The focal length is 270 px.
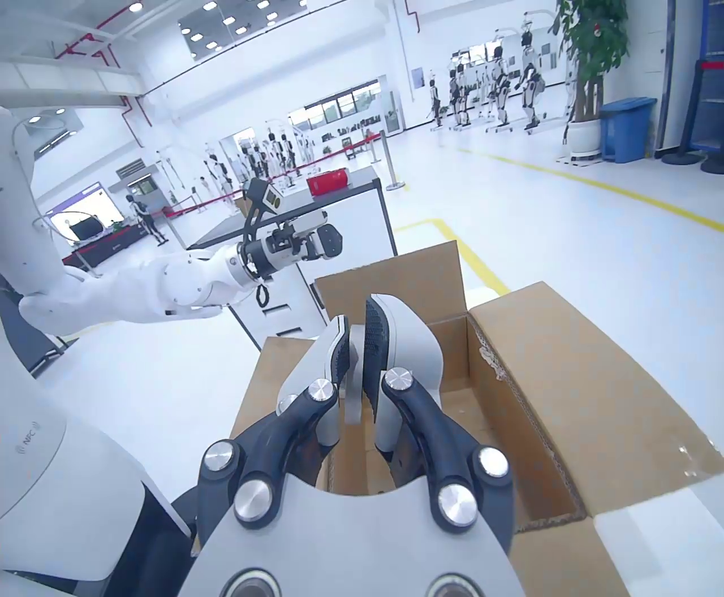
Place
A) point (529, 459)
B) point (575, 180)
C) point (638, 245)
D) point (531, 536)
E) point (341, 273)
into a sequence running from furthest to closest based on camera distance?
1. point (575, 180)
2. point (638, 245)
3. point (341, 273)
4. point (529, 459)
5. point (531, 536)

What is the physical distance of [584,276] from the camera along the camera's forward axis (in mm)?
1516

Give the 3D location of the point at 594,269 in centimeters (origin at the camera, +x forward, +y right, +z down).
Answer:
(152.6, 136.5, -17.4)

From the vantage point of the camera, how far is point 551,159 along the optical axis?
9.981ft

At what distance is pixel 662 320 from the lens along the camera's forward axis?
1162 millimetres

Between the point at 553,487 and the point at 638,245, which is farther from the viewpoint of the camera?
the point at 638,245

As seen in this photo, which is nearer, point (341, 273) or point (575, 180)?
point (341, 273)

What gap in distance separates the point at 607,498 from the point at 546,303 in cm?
24.2

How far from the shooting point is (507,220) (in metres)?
2.213

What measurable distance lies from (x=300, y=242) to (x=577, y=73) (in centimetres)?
362.5

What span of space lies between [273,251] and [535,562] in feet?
1.407

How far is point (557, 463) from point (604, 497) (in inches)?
1.64

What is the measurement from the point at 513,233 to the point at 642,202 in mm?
1025

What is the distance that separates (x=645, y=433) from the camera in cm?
22.8

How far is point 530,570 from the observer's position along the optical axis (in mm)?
194

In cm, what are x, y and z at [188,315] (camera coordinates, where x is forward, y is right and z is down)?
(46.0, -28.2, 2.6)

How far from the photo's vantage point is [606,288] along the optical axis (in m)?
1.402

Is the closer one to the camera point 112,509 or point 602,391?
point 602,391

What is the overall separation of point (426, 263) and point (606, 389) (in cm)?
25.7

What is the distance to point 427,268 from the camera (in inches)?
16.76

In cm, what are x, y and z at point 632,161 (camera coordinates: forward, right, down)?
(248.4, 270.3, -136.7)

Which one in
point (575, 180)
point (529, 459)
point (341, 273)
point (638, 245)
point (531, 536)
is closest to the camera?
point (531, 536)

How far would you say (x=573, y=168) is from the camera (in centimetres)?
273.3
